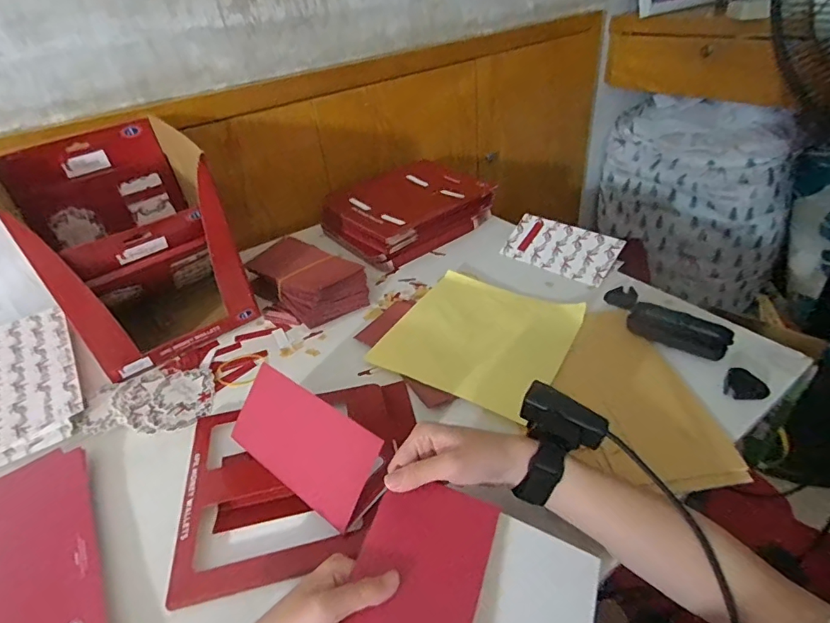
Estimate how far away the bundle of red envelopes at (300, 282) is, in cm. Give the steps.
Edge pixels: (250, 260), (366, 305)
Real span ~ 19.1 cm
Span in pixels = sqrt((366 - 250)**2 + (305 - 260)**2) = 124 px
Focal length ~ 470 px
Depth = focal length * real span / span in pixels = 470 * 19.1 / 124 = 72.4 cm
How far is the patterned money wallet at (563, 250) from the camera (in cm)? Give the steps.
Edge pixels: (512, 231), (613, 267)
Real span ~ 17.1 cm
Span in pixels = sqrt((613 - 512)**2 + (267 - 231)**2) = 107 px
Depth = focal length * real span / span in pixels = 470 * 17.1 / 107 = 75.1 cm
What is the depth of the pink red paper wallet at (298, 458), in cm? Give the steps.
Edge pixels: (244, 401), (365, 486)
Real span ~ 14.0 cm
Span in pixels = sqrt((365 - 244)**2 + (486 - 401)**2) = 148 px
Depth = focal length * real span / span in pixels = 470 * 14.0 / 148 = 44.5 cm
